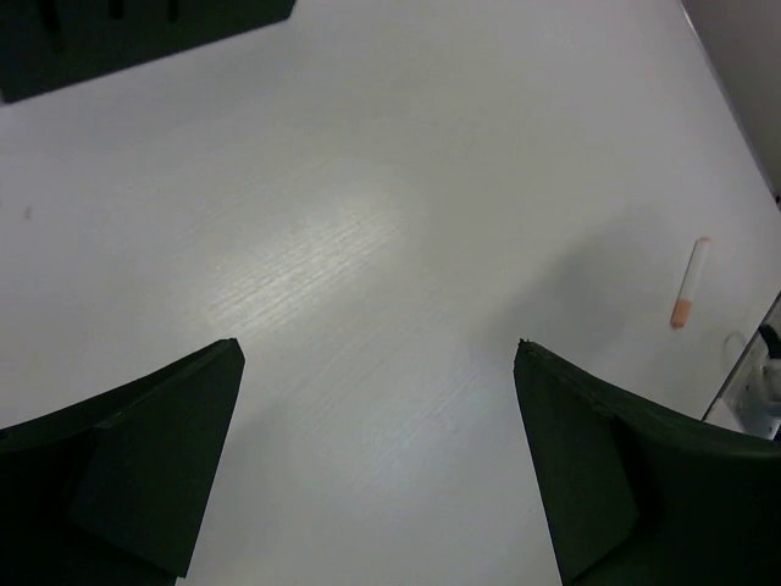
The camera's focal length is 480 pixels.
Query: Side offset from my fingertips to the black container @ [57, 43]?
Result: left 6.3 inches
Query: How far forward is the black container, measured from the fingertips along where the gripper points?
Result: 6.6 inches
